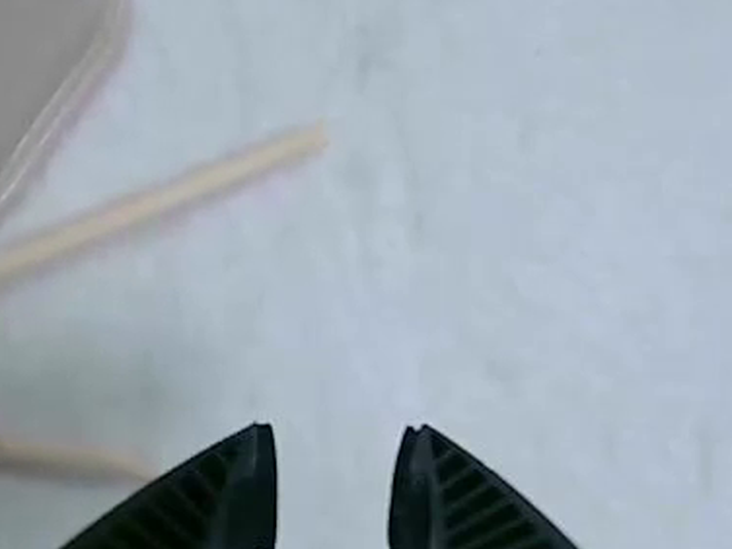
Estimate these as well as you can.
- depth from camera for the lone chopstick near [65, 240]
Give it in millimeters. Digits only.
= 185
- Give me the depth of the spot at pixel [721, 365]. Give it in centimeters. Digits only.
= 20.6
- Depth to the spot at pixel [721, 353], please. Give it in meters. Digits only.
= 0.206
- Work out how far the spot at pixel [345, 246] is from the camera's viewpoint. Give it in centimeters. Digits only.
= 19.5
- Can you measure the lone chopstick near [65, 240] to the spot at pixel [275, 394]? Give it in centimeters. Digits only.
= 5.5
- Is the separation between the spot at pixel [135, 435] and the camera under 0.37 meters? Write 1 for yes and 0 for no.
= 1
